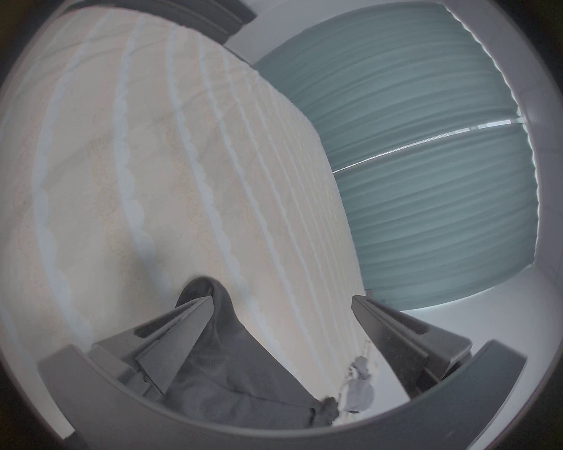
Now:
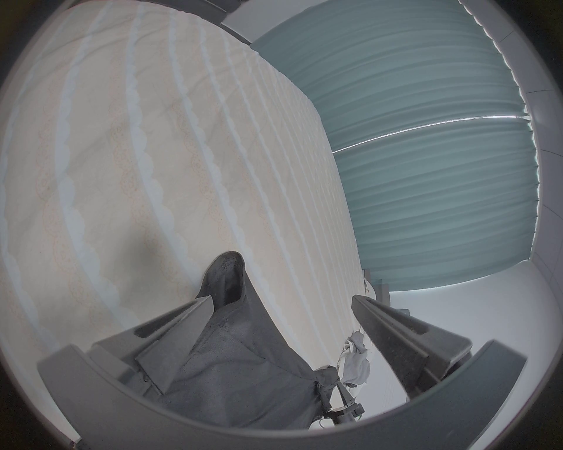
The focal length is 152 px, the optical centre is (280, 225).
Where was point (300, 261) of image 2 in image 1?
[301, 289]
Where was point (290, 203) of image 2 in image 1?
[290, 226]
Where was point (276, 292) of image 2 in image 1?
[274, 326]
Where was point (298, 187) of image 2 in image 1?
[299, 209]
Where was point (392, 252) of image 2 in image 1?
[395, 271]
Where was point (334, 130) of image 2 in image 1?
[334, 150]
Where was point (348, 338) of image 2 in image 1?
[351, 364]
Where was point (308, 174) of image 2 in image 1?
[309, 195]
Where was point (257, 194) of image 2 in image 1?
[254, 217]
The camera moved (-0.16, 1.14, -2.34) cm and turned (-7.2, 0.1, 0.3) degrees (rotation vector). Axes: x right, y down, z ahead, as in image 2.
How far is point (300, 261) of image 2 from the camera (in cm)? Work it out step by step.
Same point in image 1: (301, 289)
Lens distortion: small
With the camera's turn undone = (301, 289) rotated by (7.2, -0.1, -0.3) degrees = (300, 267)
Disparity in y = 267 − 261 = 6 px, too small to triangulate
Estimated depth ≈ 32.0 cm
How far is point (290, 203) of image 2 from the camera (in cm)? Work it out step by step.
Same point in image 1: (290, 226)
Lens distortion: small
With the camera's turn undone = (290, 226) rotated by (7.2, -0.1, -0.3) degrees = (290, 207)
Disparity in y = 207 − 203 = 4 px, too small to triangulate
Estimated depth ≈ 32.8 cm
